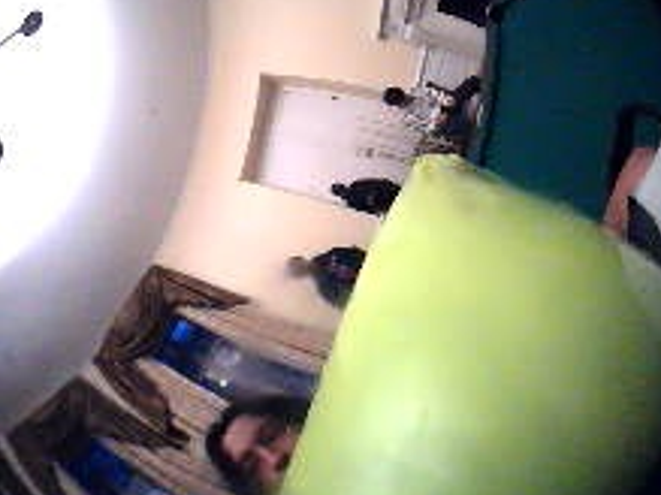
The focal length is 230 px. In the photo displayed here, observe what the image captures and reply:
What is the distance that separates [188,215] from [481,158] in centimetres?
338.5

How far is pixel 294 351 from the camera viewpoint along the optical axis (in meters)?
2.335

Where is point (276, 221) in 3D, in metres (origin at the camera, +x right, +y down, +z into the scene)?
(-0.662, -0.312, 2.802)

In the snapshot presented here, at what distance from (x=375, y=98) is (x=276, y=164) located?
153.4 cm

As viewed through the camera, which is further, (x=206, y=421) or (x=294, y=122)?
(x=294, y=122)

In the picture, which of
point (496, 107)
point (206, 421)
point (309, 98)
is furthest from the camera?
point (309, 98)

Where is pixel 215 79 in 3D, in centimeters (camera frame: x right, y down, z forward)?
(-158.4, -229.4, 250.9)

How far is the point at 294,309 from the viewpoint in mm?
2766

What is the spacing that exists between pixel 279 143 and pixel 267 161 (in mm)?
294

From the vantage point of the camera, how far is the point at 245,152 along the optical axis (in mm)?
2709

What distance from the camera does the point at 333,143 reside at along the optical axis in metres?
2.766

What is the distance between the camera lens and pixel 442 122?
1.868 m

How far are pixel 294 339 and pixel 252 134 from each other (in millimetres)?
2537

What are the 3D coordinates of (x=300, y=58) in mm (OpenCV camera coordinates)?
(-356, -2271, 2265)

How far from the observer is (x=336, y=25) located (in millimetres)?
2035

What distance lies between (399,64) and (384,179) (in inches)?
53.95

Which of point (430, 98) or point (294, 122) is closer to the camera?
point (430, 98)

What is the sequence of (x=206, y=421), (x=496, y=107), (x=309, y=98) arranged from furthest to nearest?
1. (x=309, y=98)
2. (x=206, y=421)
3. (x=496, y=107)

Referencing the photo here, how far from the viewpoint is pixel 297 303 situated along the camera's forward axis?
2.764 m

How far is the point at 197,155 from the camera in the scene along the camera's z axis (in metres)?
2.847

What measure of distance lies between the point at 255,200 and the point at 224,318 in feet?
4.834

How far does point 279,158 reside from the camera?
114.56 inches

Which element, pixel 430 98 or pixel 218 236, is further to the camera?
pixel 218 236
